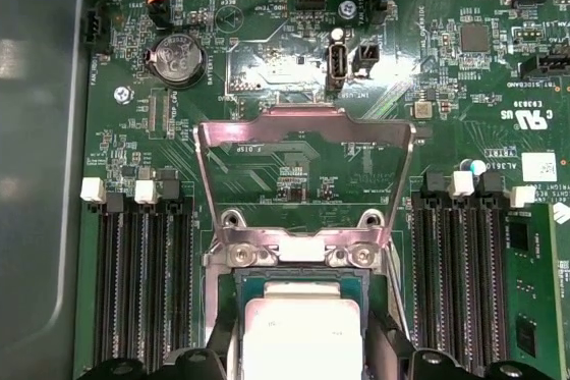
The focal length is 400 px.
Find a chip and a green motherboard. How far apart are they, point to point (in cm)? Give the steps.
Chip: at (474, 35), depth ~ 16.6 cm
Green motherboard: at (445, 66), depth ~ 16.5 cm
Gap across the image ~ 1.8 cm
Depth gap = 16.6 - 16.5 = 0.1 cm
Total distance = sqrt(gap across the image**2 + depth gap**2) = sqrt(1.8**2 + 0.1**2) = 1.8 cm
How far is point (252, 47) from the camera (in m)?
0.170
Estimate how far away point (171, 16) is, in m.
0.173
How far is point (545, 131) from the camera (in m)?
0.160
